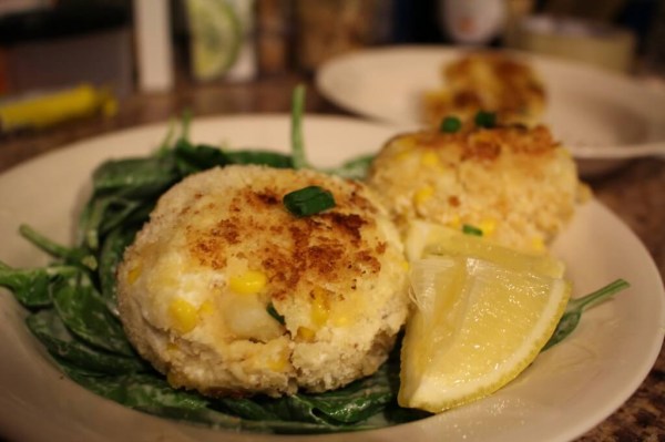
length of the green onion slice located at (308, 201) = 1.4cm
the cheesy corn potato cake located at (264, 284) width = 7.6cm
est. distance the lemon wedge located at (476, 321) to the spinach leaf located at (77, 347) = 11.0cm
